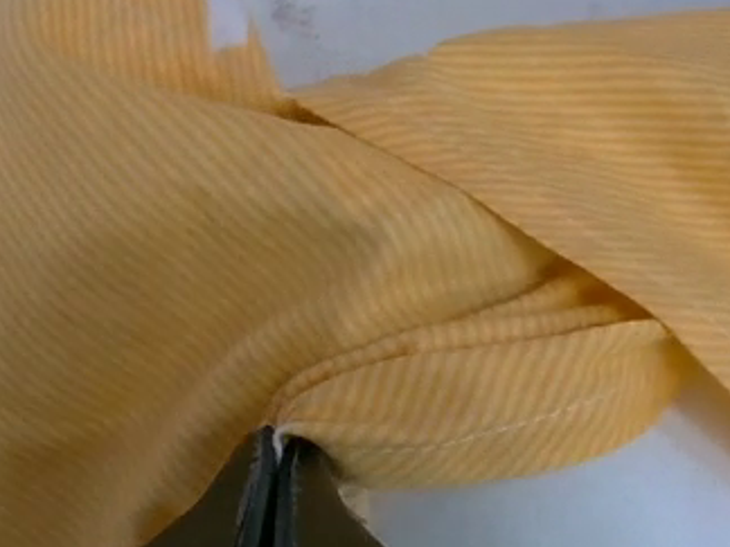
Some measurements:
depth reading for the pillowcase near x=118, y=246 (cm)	18
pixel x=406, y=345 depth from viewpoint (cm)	17
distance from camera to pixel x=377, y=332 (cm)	17
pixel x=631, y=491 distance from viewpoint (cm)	22
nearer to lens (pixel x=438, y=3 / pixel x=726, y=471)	pixel x=726, y=471
